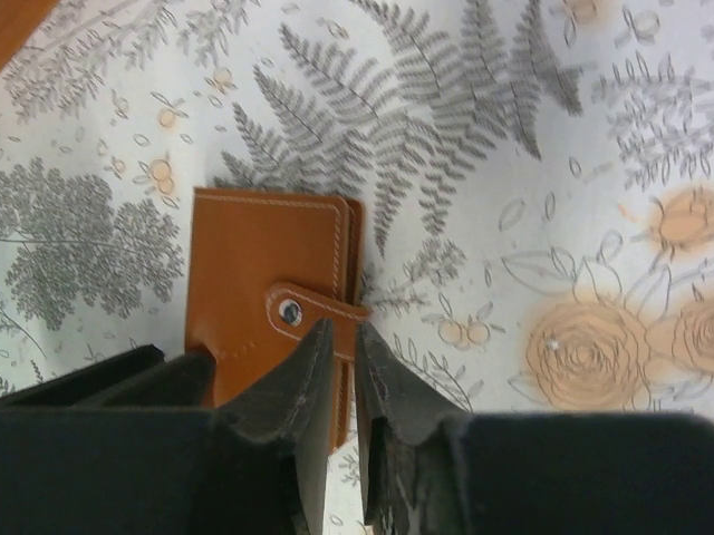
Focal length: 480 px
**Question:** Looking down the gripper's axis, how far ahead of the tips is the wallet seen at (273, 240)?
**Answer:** Roughly 0.048 metres

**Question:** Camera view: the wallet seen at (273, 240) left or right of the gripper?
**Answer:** Left

